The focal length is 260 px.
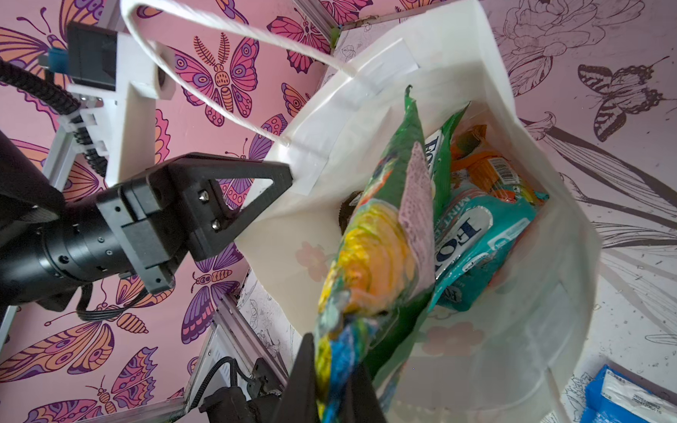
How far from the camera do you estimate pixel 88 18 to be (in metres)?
0.377

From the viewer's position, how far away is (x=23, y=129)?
1.202ft

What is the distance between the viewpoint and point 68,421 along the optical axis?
1.716 ft

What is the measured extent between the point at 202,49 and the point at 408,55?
0.515m

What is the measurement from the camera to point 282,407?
64 mm

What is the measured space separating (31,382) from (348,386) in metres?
0.739

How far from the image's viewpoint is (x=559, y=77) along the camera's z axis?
33.7cm

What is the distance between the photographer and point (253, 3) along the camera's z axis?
0.539m

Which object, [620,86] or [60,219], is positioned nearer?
[60,219]

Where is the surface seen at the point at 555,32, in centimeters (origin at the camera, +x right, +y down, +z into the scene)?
(28.8, -22.5, 35.0)

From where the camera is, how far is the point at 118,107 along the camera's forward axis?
14.3 centimetres

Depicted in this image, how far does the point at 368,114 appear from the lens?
19.8cm

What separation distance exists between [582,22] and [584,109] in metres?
0.115

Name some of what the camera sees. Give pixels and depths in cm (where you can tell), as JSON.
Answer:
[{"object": "orange packet", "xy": [489, 171]}, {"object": "teal bag", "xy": [482, 231], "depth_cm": 20.2}, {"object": "blue-white packet", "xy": [636, 409]}]

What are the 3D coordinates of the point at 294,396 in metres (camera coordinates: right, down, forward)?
(-0.011, 0.044, 0.067)

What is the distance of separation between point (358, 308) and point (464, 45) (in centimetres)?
14.8

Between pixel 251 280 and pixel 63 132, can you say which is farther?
pixel 251 280
